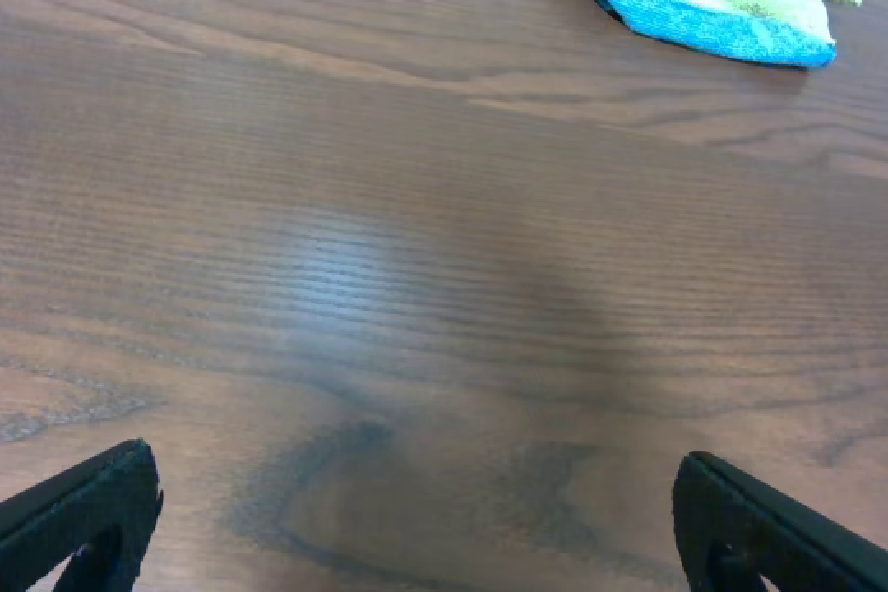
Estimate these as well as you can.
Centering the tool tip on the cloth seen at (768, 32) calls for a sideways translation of 230 mm right.
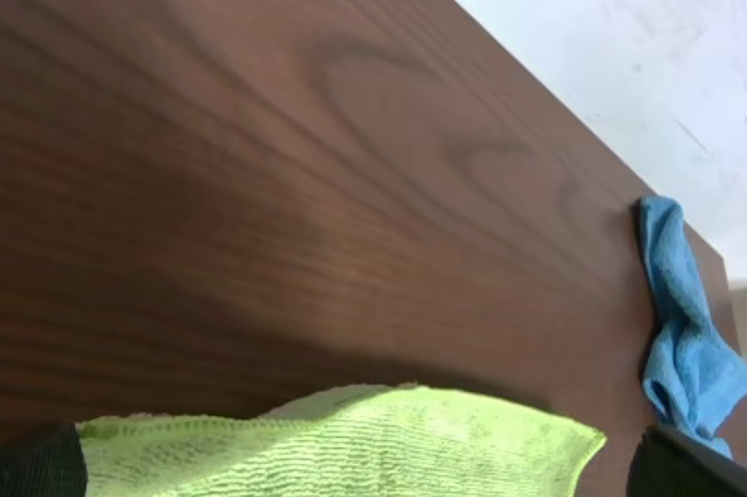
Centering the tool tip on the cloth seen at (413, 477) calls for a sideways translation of 25 mm right.
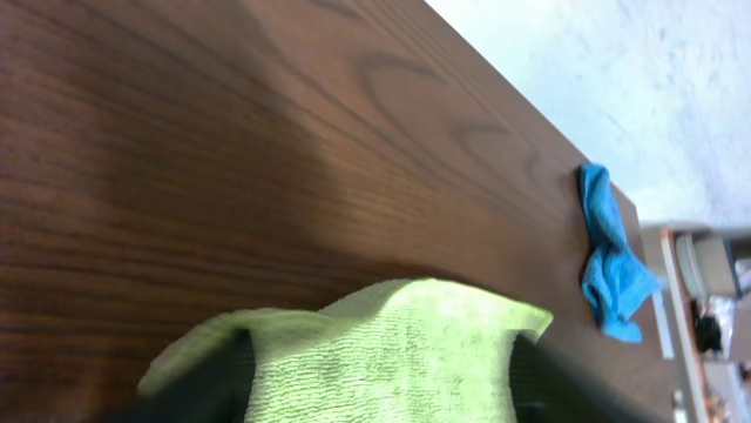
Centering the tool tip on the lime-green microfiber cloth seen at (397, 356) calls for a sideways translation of 11 mm right.
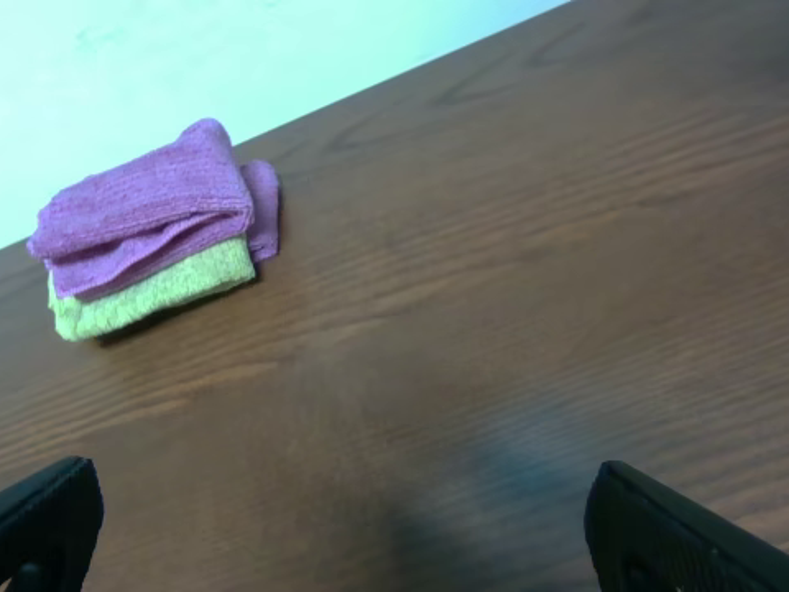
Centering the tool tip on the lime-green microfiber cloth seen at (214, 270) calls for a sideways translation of 87 mm left.
